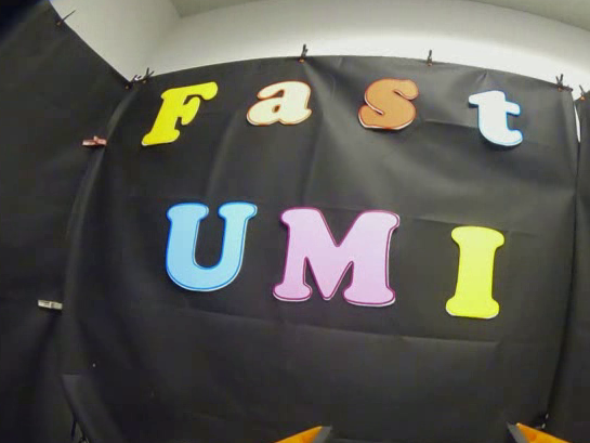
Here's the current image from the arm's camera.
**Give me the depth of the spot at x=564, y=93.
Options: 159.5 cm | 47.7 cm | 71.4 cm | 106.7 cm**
106.7 cm

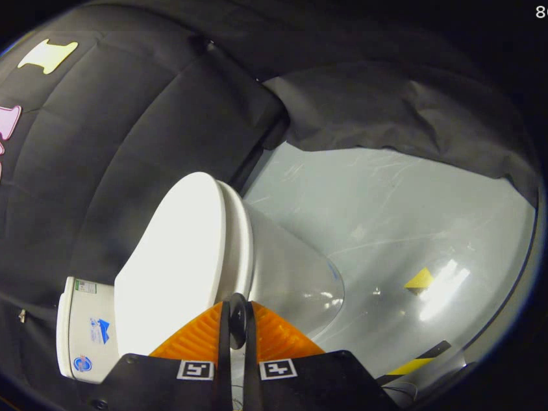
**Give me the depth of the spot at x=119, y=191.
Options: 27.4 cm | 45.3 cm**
45.3 cm

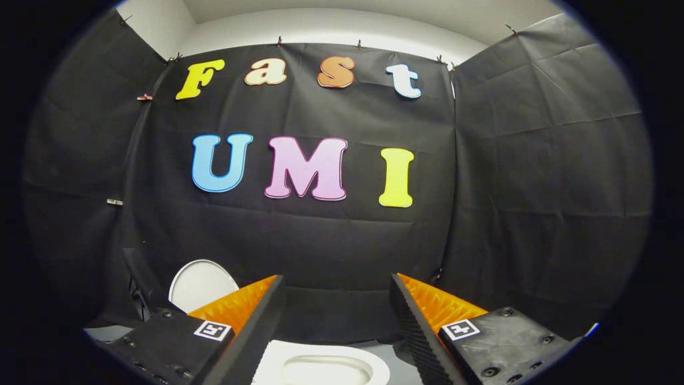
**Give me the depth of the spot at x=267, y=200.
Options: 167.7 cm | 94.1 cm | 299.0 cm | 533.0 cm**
94.1 cm

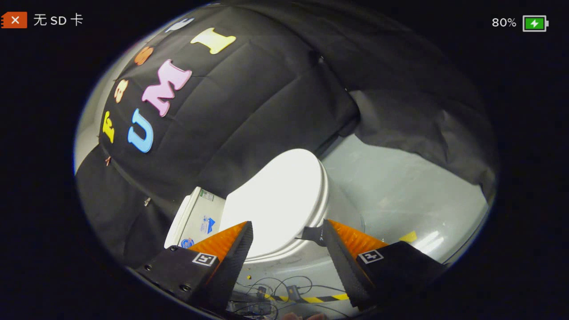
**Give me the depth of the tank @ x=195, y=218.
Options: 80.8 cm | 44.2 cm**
44.2 cm

